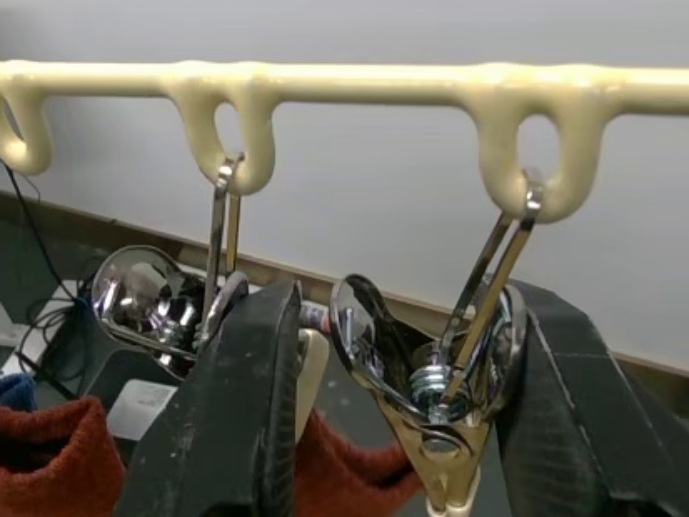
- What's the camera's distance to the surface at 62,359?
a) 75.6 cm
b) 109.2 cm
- b
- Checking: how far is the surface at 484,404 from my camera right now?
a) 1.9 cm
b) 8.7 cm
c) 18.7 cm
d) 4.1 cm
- b
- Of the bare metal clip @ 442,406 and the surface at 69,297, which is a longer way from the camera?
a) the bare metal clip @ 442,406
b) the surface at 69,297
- b
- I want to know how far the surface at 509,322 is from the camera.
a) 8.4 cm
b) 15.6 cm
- a
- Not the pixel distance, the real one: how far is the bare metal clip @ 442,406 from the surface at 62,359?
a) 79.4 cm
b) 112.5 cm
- b
